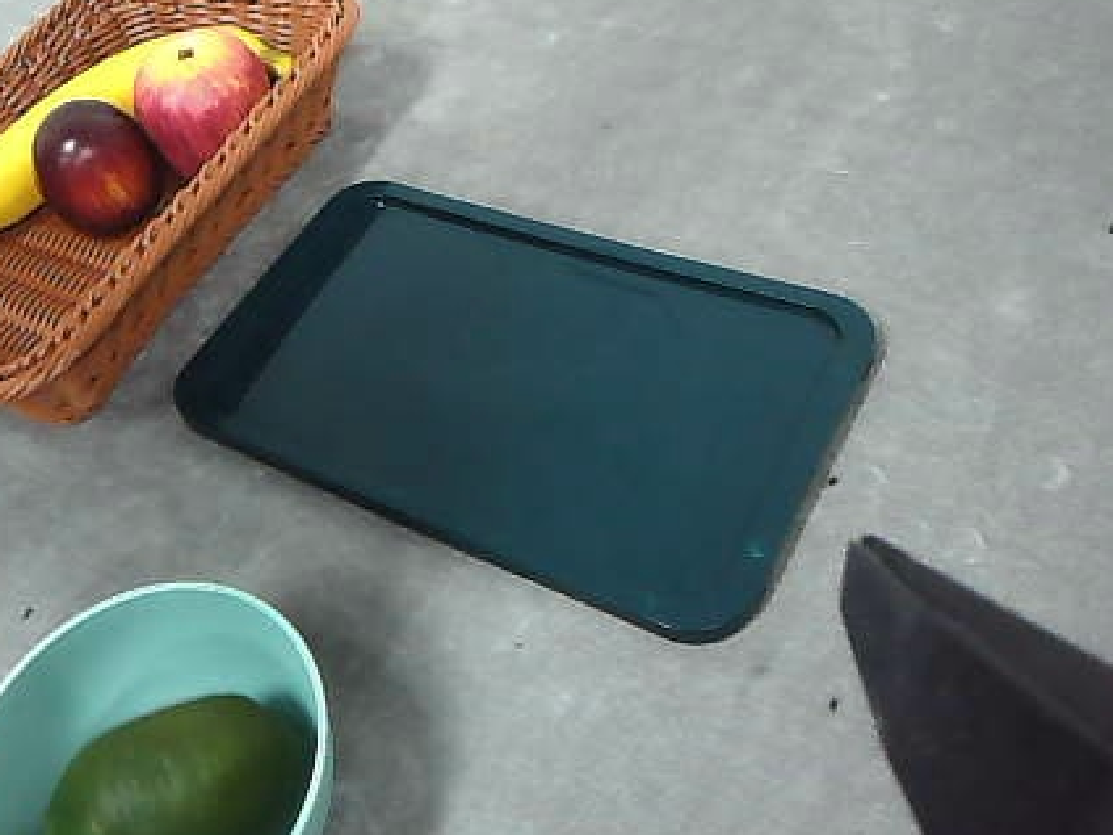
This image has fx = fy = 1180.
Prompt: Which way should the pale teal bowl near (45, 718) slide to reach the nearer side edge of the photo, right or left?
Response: left

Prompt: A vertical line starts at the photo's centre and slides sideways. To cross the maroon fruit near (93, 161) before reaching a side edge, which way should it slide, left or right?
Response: left

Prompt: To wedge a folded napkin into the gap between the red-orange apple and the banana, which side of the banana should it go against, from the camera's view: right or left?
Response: right

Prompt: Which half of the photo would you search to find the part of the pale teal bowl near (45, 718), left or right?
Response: left

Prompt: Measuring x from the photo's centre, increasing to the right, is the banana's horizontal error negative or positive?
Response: negative

